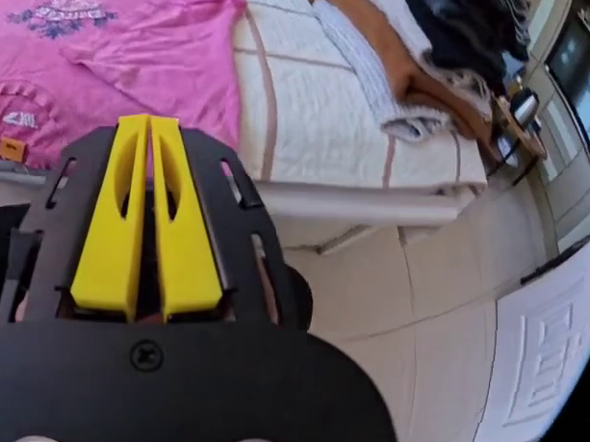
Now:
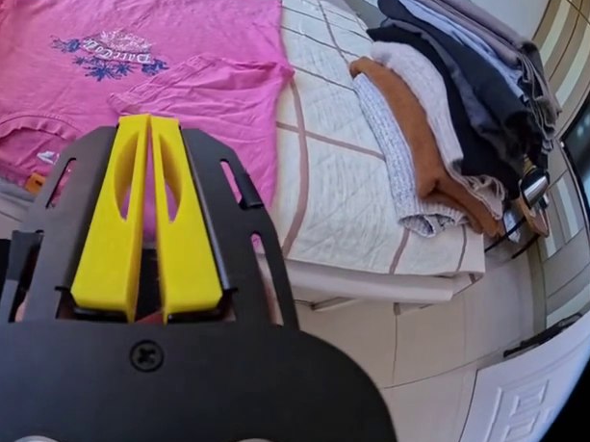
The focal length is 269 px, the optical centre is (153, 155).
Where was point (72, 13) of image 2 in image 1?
out of view
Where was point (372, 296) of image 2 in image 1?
[371, 218]
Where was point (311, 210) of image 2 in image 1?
[283, 125]
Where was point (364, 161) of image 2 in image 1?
[332, 73]
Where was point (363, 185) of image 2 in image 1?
[335, 95]
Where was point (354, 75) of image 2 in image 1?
[312, 1]
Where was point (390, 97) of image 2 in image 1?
[349, 11]
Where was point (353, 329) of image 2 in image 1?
[363, 266]
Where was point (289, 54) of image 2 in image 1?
out of view
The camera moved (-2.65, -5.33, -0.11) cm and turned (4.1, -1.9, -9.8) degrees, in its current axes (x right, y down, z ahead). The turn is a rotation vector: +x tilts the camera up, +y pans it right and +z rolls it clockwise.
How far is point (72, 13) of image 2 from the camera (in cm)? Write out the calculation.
Same point in image 1: out of view, so can't triangulate
Estimated depth ≈ 47.0 cm
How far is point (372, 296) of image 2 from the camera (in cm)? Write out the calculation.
Same point in image 1: (371, 218)
Lens distortion: too large to triangulate
Estimated depth ≈ 31.7 cm
